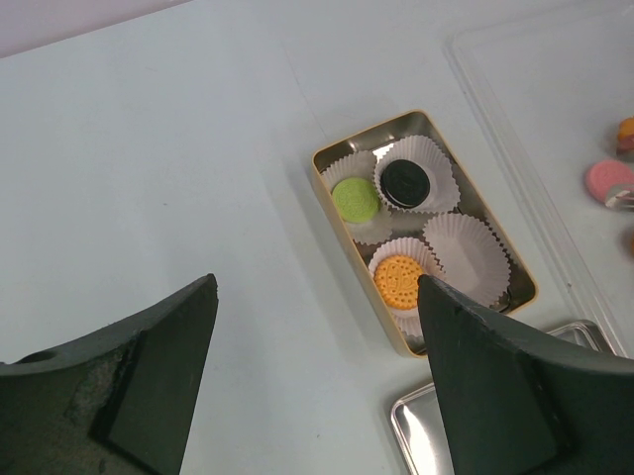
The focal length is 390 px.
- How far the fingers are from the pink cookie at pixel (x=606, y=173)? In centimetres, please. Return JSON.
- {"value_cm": 36.3}
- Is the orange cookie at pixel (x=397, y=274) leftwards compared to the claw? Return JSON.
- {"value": false}
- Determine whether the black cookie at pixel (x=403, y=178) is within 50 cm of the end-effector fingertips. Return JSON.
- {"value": true}
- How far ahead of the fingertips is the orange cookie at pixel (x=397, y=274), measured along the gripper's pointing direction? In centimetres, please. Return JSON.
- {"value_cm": 10.6}
